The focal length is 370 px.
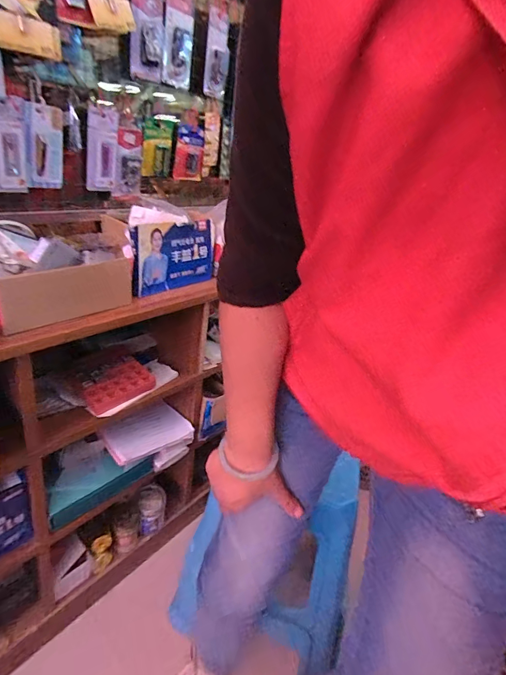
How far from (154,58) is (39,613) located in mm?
1162

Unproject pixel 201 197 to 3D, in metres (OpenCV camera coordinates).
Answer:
(-0.134, -0.364, 0.907)

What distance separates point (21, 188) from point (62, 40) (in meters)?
0.23

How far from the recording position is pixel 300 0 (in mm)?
135

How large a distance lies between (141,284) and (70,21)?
17.09 inches

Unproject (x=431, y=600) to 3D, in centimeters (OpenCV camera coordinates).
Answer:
(19.5, 28.7, 45.8)

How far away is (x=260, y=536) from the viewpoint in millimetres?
554

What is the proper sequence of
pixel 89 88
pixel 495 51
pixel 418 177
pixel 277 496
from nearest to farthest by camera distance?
1. pixel 495 51
2. pixel 418 177
3. pixel 277 496
4. pixel 89 88

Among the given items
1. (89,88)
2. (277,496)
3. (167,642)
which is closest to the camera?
(277,496)

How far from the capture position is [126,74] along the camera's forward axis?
2.033ft

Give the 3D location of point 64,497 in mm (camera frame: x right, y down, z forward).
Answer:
(-381, 317, 750)

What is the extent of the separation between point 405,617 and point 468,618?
63 millimetres

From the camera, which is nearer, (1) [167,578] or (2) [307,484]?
(2) [307,484]

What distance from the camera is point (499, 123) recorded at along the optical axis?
13.0cm

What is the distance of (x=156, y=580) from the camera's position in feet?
3.50

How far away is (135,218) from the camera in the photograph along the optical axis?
71.4cm

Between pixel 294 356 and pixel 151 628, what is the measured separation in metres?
0.98

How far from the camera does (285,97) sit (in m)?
0.16

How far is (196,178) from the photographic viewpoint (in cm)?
86.2

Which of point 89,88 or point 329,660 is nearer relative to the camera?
point 89,88

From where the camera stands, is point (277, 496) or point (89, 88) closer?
point (277, 496)

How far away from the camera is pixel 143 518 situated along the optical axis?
0.99 meters

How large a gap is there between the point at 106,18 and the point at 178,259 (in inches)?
16.75
